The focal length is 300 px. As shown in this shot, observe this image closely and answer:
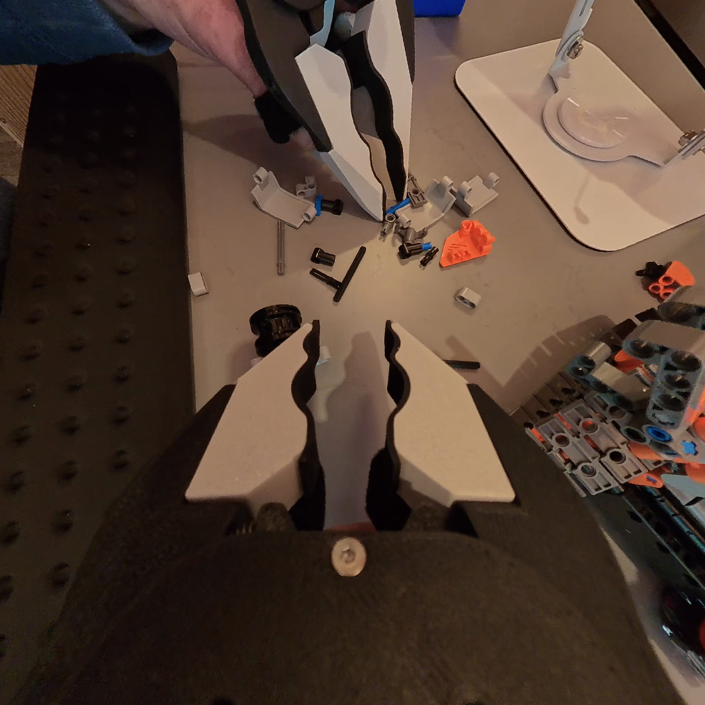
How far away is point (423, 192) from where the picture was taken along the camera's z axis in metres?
0.228

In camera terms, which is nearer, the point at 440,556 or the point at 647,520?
the point at 440,556

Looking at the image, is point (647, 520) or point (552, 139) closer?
point (647, 520)

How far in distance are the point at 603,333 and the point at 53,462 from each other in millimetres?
330

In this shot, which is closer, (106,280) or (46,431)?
(46,431)

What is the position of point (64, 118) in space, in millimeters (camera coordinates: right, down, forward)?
(-201, -164, 206)

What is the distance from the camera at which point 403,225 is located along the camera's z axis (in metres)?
0.215

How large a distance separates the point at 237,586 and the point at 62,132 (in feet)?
0.996

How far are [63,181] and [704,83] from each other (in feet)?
1.924

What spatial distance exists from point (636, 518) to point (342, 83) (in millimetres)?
261

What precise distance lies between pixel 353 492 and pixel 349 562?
0.119 m

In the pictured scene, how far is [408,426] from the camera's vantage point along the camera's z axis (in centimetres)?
7.8

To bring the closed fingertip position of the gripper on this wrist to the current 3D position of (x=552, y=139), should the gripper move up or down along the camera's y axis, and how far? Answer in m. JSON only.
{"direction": "up", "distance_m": 0.169}

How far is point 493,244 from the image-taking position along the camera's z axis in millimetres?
223

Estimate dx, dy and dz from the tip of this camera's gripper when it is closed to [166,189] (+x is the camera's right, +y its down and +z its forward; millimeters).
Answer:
(-126, -95, 47)

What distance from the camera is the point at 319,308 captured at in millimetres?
198

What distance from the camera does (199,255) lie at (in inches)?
8.05

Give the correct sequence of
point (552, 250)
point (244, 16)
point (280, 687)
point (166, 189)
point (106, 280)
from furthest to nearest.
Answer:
point (552, 250)
point (166, 189)
point (106, 280)
point (244, 16)
point (280, 687)

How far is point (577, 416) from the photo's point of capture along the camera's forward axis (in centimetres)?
13.5

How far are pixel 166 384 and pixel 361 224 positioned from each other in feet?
0.548

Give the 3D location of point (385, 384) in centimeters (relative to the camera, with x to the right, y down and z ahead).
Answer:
(2.1, 2.0, 18.5)

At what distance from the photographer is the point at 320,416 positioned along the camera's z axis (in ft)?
0.580

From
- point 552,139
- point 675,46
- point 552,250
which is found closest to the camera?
point 552,250

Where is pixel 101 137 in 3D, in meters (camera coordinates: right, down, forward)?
(-0.173, -0.148, 0.203)

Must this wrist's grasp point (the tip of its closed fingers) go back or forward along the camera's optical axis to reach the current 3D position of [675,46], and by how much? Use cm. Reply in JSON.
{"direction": "forward", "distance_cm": 17.2}

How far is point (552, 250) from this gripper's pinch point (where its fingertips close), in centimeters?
17.9

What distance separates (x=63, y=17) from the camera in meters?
0.162
